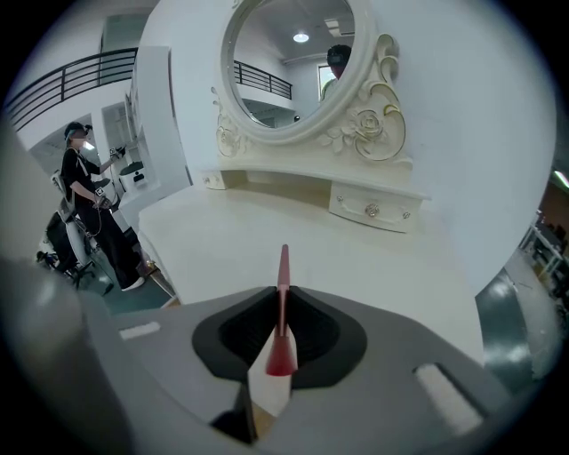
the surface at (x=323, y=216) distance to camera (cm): 28.3
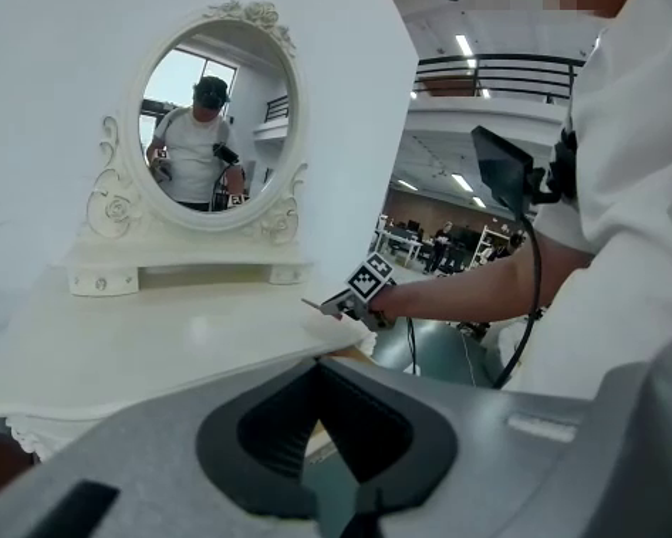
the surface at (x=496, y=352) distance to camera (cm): 183.6
